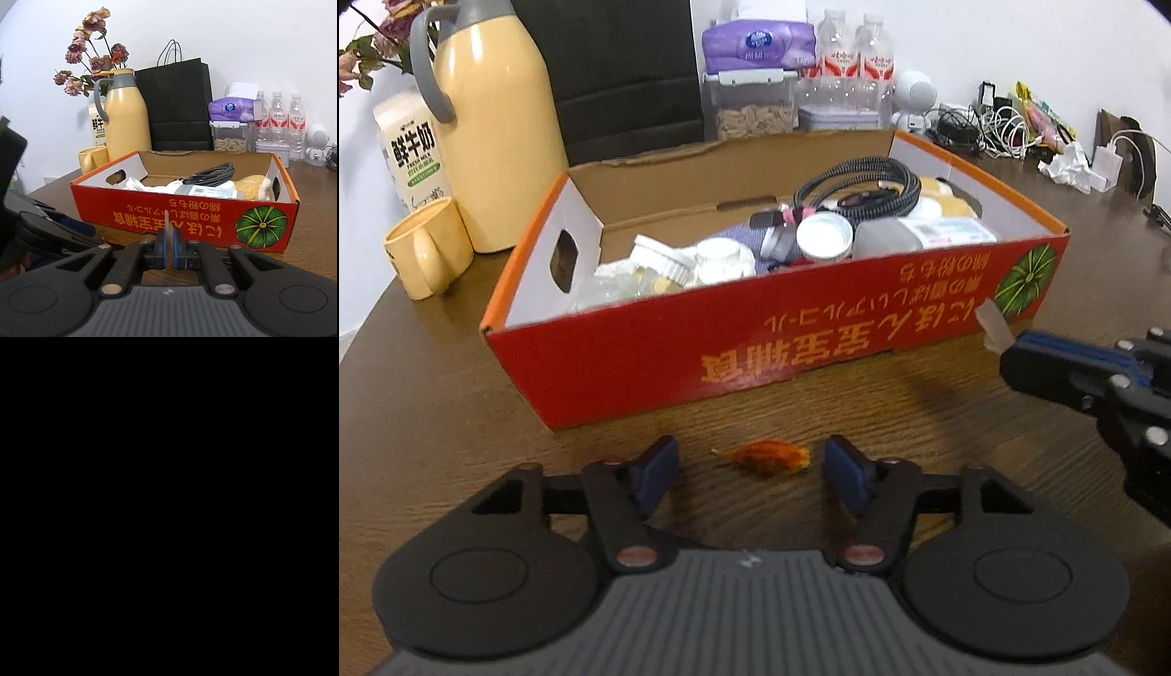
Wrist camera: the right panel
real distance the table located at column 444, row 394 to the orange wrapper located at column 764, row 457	22.4 centimetres
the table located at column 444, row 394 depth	20.5 centimetres
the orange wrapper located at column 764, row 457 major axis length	3.6 centimetres
